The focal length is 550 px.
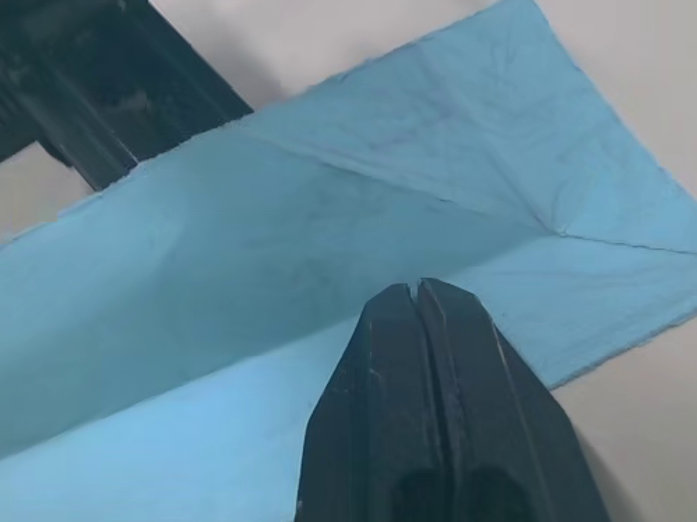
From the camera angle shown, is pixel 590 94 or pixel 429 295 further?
pixel 590 94

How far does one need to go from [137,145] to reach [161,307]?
30mm

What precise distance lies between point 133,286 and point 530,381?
7.2 centimetres

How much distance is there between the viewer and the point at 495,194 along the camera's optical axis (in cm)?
10.6

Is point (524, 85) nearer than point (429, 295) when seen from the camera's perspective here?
No

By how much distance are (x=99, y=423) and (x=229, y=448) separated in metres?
0.028

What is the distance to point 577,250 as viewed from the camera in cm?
10.1

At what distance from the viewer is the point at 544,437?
0.202 feet

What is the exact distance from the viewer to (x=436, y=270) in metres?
0.104

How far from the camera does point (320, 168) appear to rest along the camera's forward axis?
103 millimetres

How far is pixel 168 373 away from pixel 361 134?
5.8 cm

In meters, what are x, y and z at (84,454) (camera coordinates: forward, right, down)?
(0.104, -0.049, 0.036)

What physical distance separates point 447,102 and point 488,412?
0.224 feet

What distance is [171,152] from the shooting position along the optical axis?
0.096 m

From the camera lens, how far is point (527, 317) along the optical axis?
0.316 ft

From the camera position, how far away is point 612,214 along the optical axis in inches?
4.03

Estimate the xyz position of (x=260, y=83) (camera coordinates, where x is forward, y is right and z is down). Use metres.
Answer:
(0.181, -0.029, -0.059)

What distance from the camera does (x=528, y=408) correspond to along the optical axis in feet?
0.211

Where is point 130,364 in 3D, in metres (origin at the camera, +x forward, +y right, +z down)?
(0.104, -0.041, 0.020)

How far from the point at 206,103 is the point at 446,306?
0.059 meters
